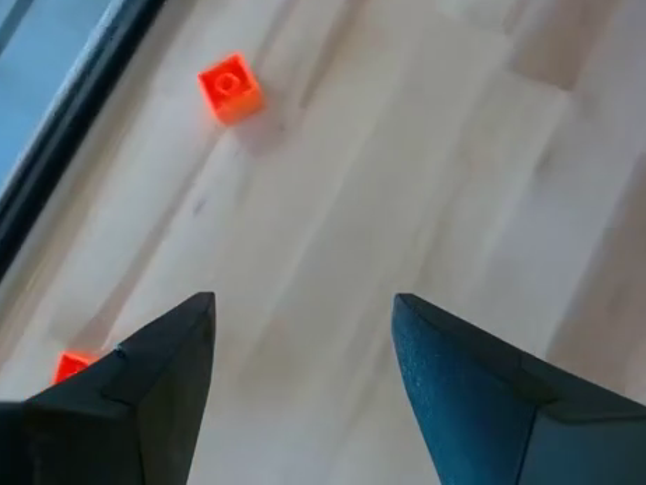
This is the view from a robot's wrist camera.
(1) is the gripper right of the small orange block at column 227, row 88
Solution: Yes
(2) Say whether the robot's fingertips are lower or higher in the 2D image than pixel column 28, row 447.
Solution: Higher
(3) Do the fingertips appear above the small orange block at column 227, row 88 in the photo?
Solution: No
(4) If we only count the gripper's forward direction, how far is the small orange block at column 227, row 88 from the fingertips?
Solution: 0.199 m
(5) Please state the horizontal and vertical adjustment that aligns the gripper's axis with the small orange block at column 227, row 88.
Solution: Left 0.038 m; up 0.046 m
